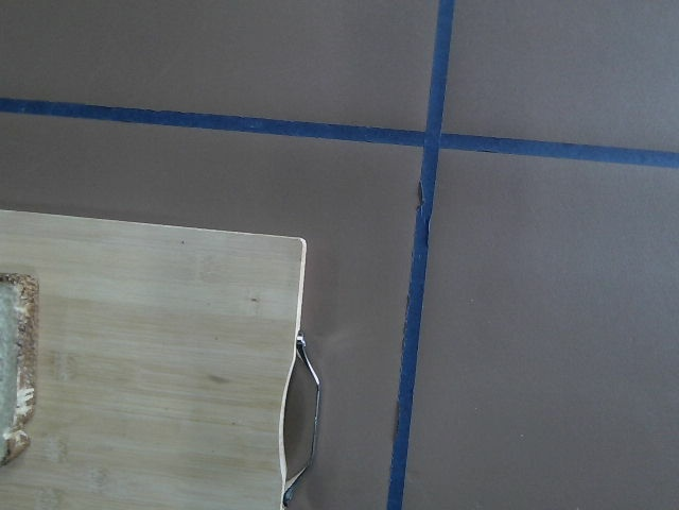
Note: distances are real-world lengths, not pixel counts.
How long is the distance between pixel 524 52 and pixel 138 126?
10.60 inches

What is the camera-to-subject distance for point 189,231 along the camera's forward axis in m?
0.33

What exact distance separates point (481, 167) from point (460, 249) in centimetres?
5.7

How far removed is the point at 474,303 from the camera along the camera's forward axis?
0.33 meters

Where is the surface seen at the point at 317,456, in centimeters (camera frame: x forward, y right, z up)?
(34.0, -1.6, -14.0)

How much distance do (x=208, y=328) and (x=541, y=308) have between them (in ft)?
0.73

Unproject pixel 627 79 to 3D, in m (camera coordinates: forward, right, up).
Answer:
(0.323, 0.189, 0.115)

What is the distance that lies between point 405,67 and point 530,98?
0.09 metres

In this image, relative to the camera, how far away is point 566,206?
327 millimetres

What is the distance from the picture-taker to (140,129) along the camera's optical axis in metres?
0.34

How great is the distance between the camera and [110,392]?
0.33 meters

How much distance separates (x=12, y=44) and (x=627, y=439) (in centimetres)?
50.9

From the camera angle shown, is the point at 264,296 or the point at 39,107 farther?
the point at 39,107

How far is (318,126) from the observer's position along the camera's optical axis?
336 mm

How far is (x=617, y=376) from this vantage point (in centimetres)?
32.7

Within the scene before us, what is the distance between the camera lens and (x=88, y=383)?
0.34 meters

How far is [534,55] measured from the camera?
0.33 metres

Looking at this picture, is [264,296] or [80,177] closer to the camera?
[264,296]

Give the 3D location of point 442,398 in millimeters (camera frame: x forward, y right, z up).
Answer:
(334, 70, -99)

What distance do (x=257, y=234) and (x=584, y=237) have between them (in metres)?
0.22
